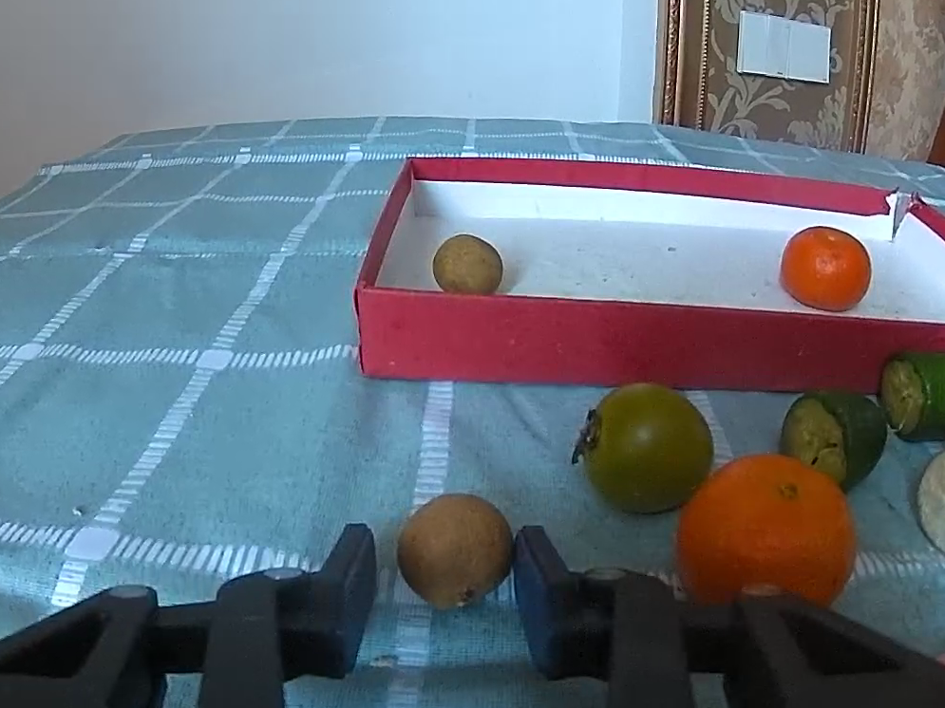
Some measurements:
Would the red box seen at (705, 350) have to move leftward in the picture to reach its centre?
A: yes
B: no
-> A
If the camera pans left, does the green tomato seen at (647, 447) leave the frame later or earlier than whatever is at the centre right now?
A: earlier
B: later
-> A
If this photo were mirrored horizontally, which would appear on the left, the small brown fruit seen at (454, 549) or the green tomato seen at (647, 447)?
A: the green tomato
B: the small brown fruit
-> A
